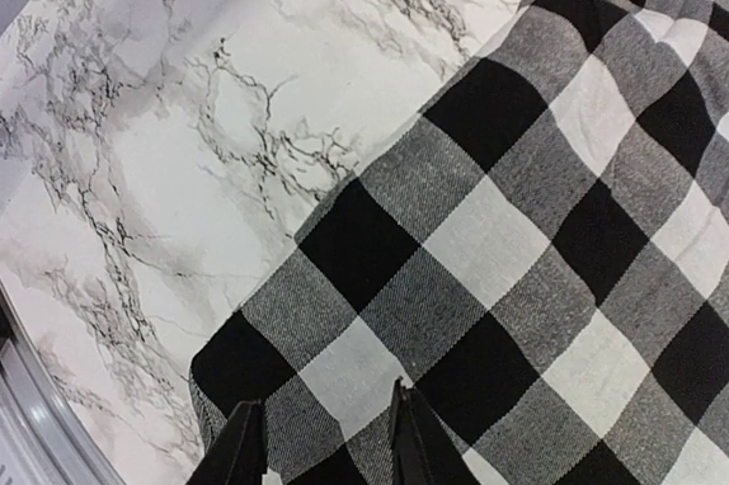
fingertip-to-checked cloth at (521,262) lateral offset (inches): 3.1 to the right
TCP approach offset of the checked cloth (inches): 2.6
